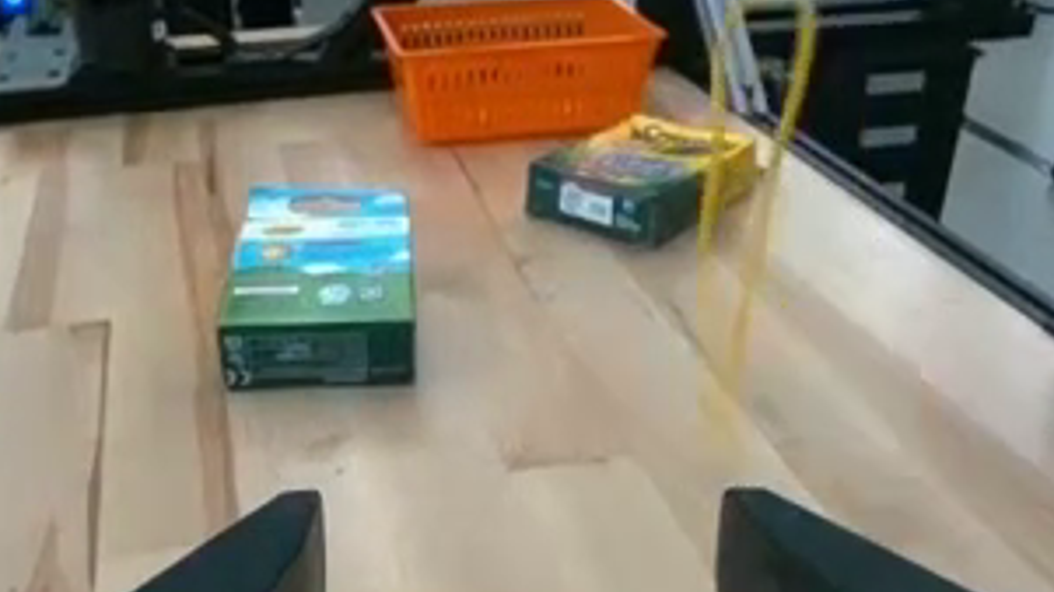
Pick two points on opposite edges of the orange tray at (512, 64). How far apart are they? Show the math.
True size: about 15.0 cm
Opposite edges: (393, 76), (652, 60)
Size in pixels = sqrt((652 - 393)^2 + (76 - 60)^2) = 259 px
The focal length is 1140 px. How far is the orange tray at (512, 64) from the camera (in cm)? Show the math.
Depth = focal length * true size / size in pixels = 1140 * 15.0 / 259 = 66.0 cm
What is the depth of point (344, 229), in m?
0.481
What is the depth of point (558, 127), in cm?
66.3
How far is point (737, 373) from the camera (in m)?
0.426
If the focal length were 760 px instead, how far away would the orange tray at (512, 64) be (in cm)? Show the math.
Depth = focal length * true size / size in pixels = 760 * 15.0 / 259 = 44.0 cm
